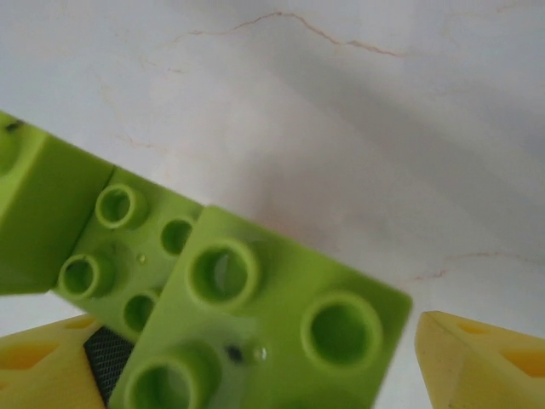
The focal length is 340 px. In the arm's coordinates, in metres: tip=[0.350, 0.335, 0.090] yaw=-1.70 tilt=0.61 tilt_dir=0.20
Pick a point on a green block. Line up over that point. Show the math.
Green block: at (281, 315)
Going straight down, the gripper lands at: (275, 324)
Error right in the image ≈ 0.010 m
Error up in the image ≈ 0.011 m
Image right, in the arm's axes = (cos(yaw), sin(yaw)) = (cos(-1.70), sin(-1.70)) = (-0.129, -0.992)
Image up, in the arm's axes = (-sin(yaw), cos(yaw)) = (0.992, -0.129)
Move = error right × image right + error up × image up = 0.010 × (-0.129, -0.992) + 0.011 × (0.992, -0.129) = (0.010, -0.011) m
Goal = tip + move = (0.350, 0.335) + (0.010, -0.011) = (0.360, 0.324) m
Length of the move = √(0.010² + (-0.011)²) = 0.015 m
Lined up before moving (within 0.02 m)? 0.015 < 0.02, so yes
